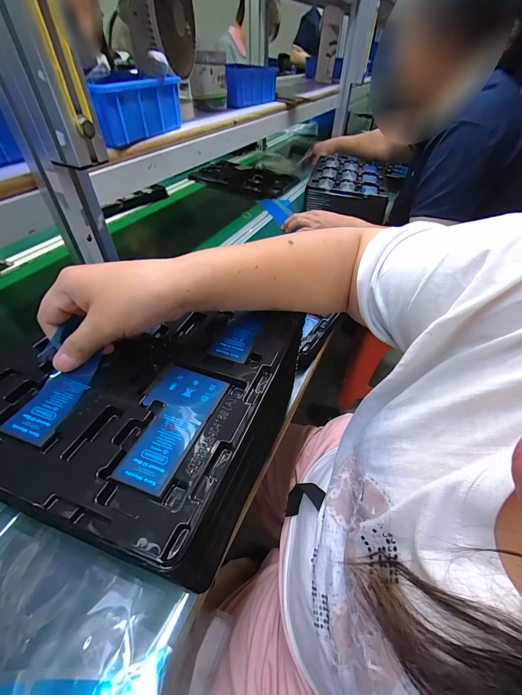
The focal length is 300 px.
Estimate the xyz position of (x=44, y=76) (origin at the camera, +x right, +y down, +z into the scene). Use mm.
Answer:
(-179, -224, 284)

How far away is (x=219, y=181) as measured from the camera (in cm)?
107.0

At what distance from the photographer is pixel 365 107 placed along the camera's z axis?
2.089 meters

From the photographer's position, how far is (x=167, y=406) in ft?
0.785

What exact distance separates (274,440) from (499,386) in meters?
0.274

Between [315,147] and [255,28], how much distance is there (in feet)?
2.078

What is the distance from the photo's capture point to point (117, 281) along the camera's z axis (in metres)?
0.226

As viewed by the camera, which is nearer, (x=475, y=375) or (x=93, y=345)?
(x=475, y=375)

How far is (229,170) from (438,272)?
45.90 inches

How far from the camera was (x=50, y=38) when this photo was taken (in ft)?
0.906

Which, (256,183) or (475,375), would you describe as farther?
(256,183)

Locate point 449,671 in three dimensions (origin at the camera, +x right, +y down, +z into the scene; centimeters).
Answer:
(9.0, 15.5, 12.1)

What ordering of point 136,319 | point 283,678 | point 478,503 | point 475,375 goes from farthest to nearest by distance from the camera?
point 283,678
point 136,319
point 475,375
point 478,503

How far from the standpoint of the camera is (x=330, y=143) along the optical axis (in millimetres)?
1108

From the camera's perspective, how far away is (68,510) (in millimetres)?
181

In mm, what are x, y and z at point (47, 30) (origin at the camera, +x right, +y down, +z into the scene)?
(-167, -249, 272)

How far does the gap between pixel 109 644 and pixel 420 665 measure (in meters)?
0.265

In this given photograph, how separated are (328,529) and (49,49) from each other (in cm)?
49.7

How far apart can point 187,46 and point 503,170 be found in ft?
2.101

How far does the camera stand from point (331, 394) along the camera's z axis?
1.358 metres

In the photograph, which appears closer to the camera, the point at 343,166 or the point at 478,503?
the point at 478,503

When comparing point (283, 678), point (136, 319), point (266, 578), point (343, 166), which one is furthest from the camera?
point (343, 166)

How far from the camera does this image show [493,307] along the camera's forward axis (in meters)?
0.174
